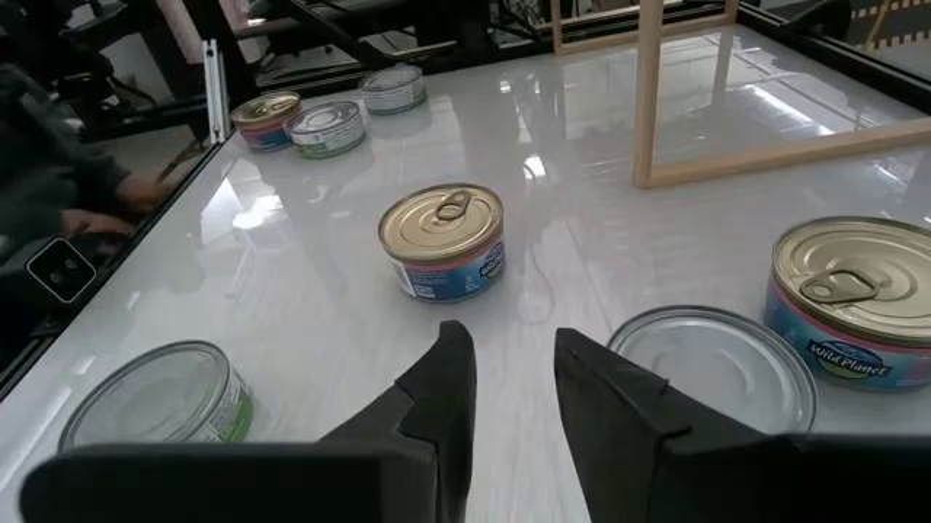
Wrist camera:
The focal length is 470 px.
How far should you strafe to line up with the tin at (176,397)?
Left by 6.5in.
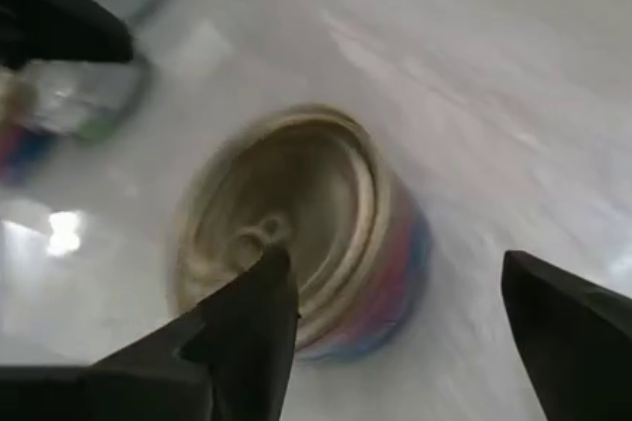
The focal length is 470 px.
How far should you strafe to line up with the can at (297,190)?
Left by 1.2in.
